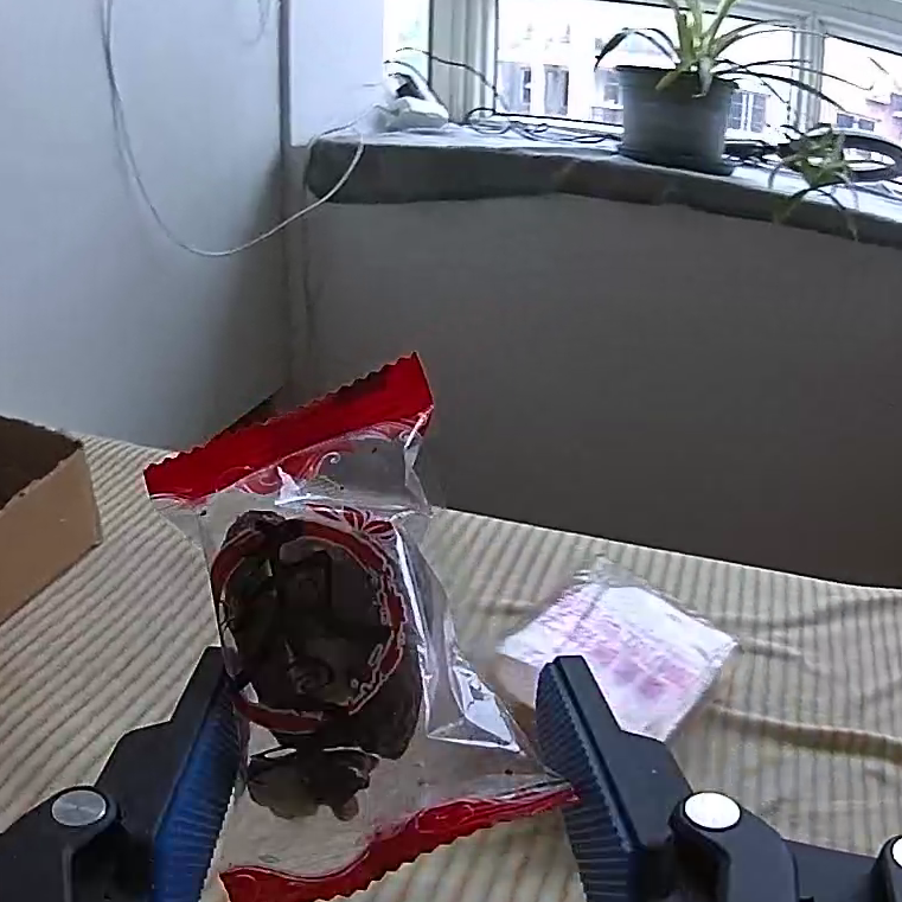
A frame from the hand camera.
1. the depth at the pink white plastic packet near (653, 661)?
29.3 centimeters
